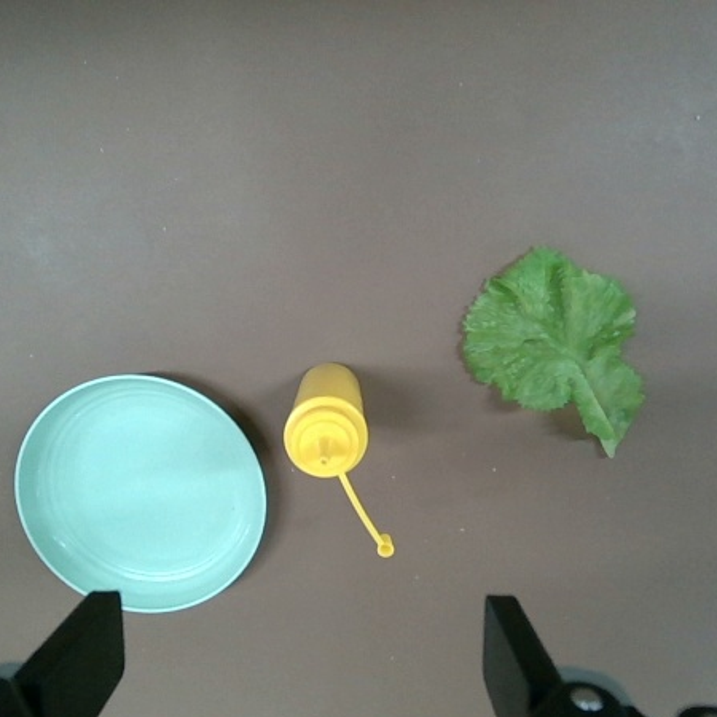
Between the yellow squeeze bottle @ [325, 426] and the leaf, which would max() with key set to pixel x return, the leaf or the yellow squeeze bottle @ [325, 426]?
the leaf

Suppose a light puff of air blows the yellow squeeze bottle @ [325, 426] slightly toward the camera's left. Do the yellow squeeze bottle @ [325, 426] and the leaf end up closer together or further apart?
further apart

